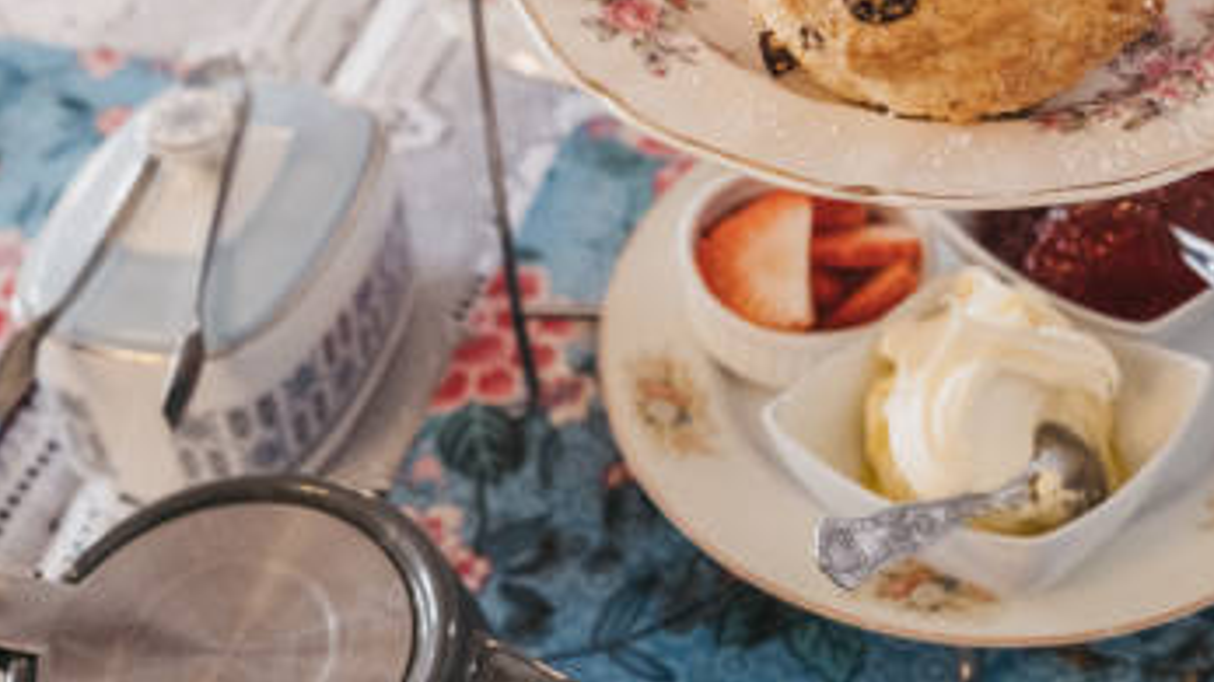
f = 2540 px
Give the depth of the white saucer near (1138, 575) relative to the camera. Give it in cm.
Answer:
approximately 56.1 cm
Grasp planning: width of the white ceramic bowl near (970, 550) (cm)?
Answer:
approximately 8.7 cm
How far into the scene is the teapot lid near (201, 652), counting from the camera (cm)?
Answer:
approximately 47.2 cm
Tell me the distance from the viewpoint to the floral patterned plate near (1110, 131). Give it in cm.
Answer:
approximately 49.9 cm
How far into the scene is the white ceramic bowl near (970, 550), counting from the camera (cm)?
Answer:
approximately 54.0 cm
